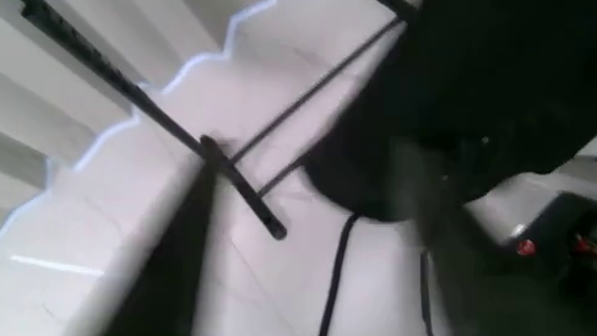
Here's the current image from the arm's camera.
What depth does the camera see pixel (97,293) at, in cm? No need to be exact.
Pixel (97,293) sits about 109cm away.

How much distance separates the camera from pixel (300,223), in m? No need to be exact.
I'd say 1.06m.

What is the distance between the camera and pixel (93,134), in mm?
Close to 1238mm.

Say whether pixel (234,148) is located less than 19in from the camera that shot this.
no

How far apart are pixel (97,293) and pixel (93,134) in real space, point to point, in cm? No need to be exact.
Roughly 49cm.

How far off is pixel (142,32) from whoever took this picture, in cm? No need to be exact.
Its depth is about 113cm.

